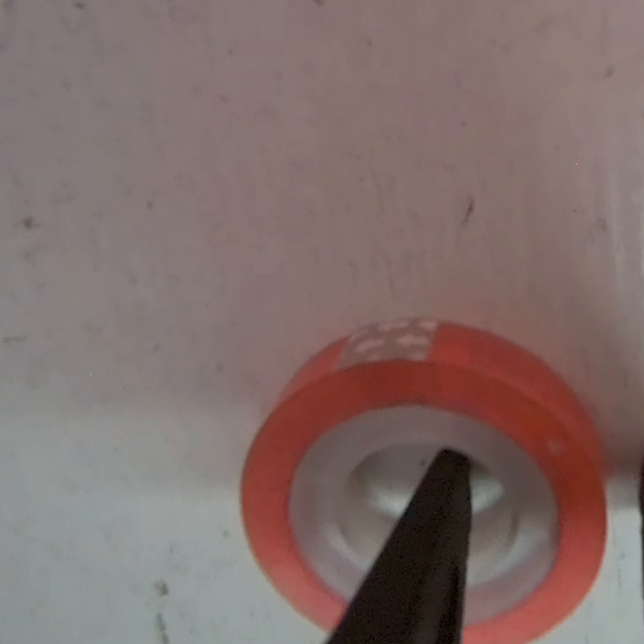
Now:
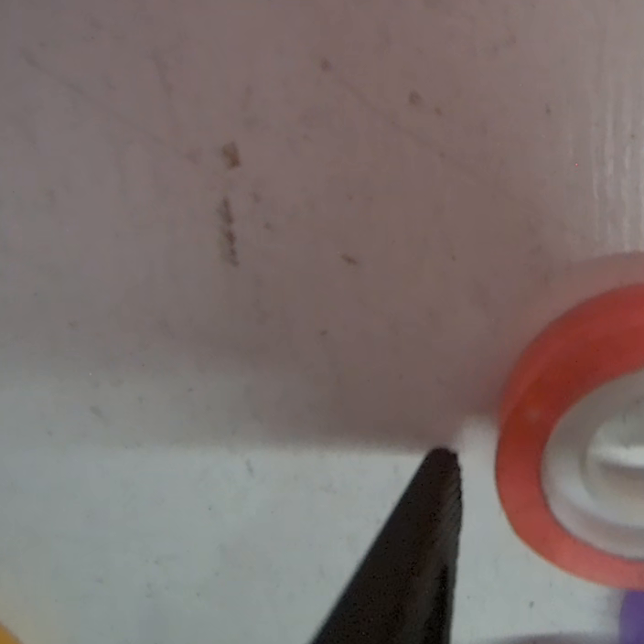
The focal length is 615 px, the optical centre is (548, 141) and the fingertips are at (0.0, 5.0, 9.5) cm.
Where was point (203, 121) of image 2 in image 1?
[141, 564]
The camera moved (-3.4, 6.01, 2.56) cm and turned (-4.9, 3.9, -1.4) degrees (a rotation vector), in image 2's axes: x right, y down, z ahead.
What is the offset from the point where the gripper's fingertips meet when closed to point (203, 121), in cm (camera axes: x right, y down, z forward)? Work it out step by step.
Match in image 1: (141, 564)
Lens distortion: small, but non-square pixels can throw off triangulation
Estimated depth ≈ 8.0 cm
Right of the camera = (x − centre x) × depth ÷ focal length = (203 − 548) × 8.0 ÷ 615 = -4.5 cm
Down from the camera = (y − centre y) × depth ÷ focal length = (121 − 141) × 8.0 ÷ 615 = -0.3 cm
From the fingertips = (right, down, depth) − fingertips = (-4.5, -0.3, 8.0) − (0.0, 5.0, 9.5) = (-4.5, -5.3, -1.5) cm
Between the fingers? no
